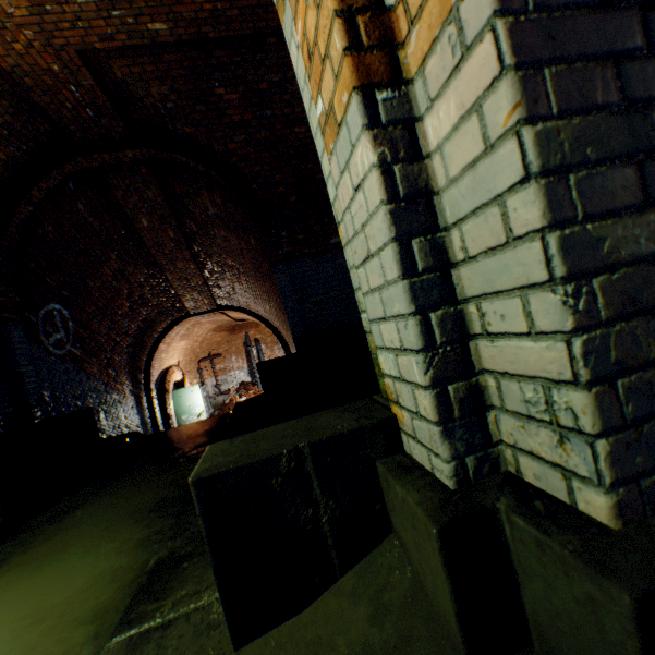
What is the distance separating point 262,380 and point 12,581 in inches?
156

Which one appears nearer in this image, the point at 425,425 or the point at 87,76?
the point at 425,425

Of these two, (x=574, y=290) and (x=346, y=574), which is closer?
(x=574, y=290)

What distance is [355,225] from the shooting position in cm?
108

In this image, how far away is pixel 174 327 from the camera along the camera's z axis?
10.6 m

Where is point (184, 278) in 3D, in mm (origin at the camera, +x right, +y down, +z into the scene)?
(-3720, -1277, 9182)

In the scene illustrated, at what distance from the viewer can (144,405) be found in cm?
1018

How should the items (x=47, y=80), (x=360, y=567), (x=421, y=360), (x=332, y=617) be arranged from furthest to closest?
(x=47, y=80)
(x=360, y=567)
(x=332, y=617)
(x=421, y=360)

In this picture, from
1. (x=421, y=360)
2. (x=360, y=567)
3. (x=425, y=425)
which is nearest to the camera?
(x=421, y=360)

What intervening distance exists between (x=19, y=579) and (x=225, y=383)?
17.3m

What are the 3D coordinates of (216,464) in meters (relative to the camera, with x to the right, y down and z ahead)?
(-0.36, 0.44, 1.12)

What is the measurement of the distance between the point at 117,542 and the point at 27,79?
17.1ft

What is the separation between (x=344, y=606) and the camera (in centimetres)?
102

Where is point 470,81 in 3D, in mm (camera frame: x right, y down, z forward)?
(279, -482, 684)

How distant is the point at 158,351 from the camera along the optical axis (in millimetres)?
10659

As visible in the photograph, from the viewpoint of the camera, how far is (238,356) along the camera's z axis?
65.1 feet

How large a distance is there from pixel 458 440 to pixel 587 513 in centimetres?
28

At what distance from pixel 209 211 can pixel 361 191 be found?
7.25m

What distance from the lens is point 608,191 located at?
62 centimetres

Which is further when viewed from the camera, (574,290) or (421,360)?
(421,360)

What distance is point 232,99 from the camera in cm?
510

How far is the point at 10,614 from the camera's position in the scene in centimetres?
185

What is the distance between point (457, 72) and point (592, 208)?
1.26 ft
